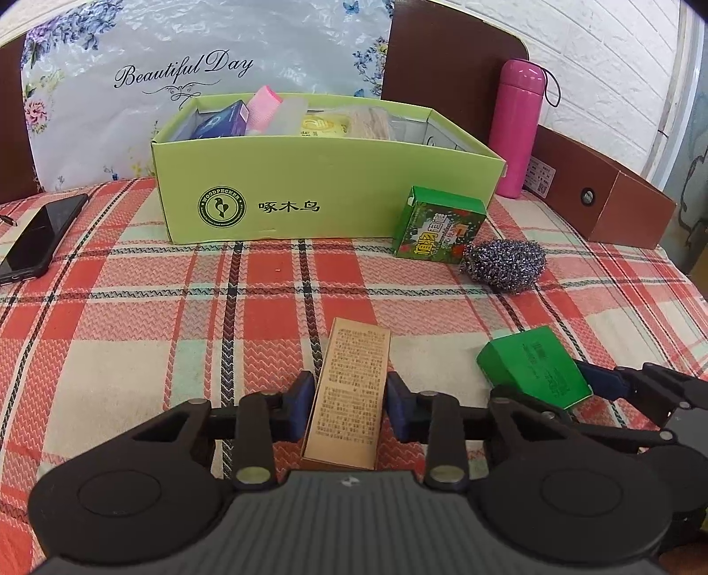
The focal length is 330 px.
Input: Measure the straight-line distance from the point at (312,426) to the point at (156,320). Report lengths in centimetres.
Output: 13
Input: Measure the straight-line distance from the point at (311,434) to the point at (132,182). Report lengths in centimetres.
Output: 37
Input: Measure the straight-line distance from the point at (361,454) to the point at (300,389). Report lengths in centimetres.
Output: 3
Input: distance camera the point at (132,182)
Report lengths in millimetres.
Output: 313
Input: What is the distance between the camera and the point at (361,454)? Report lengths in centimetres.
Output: 11
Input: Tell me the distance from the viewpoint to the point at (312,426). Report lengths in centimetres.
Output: 12
